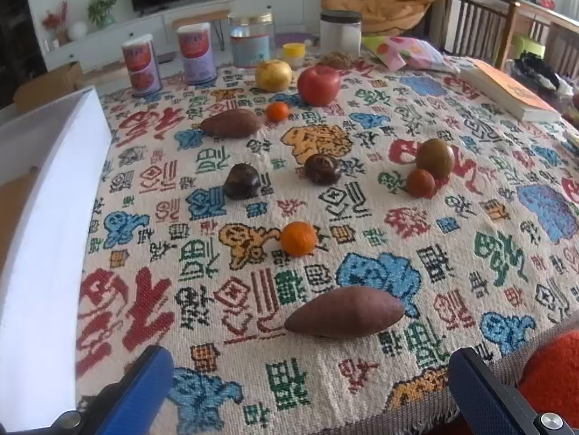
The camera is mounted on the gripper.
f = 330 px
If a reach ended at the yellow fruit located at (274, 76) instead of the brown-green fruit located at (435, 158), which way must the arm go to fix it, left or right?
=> right
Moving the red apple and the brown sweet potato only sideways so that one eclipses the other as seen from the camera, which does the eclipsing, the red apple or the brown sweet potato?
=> the brown sweet potato
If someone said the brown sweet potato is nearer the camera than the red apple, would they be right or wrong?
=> right
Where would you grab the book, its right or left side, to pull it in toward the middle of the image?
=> left
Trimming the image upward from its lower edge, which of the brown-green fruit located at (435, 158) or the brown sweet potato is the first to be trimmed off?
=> the brown sweet potato
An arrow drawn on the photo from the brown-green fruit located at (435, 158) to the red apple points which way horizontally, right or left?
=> left
